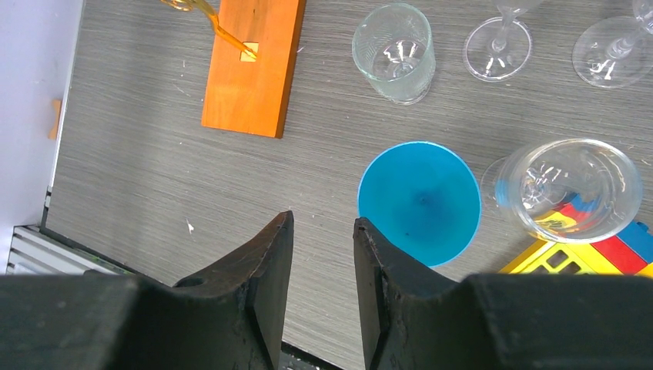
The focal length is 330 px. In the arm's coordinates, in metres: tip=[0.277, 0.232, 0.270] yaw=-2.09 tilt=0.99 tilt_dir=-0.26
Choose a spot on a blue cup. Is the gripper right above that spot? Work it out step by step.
Blue cup: pixel (418, 188)
Where the gripper would land: (404, 212)
Offset right in the image: about 0.026 m
Offset up in the image: about 0.023 m
Image right, in the arm's axes = (cos(yaw), sin(yaw)) = (cos(-2.09), sin(-2.09)) = (-0.496, -0.868)
Image up, in the arm's axes = (-sin(yaw), cos(yaw)) = (0.868, -0.496)
Move = offset right * image right + offset up * image up = 0.026 * (-0.496, -0.868) + 0.023 * (0.868, -0.496) = (0.007, -0.034) m
New position = tip + move = (0.277, 0.232) + (0.007, -0.034) = (0.284, 0.198) m
Distance to move = sqrt(0.007^2 + (-0.034)^2) = 0.035 m
Lined up (within 0.02 m)? 0.035 >= 0.02, so no
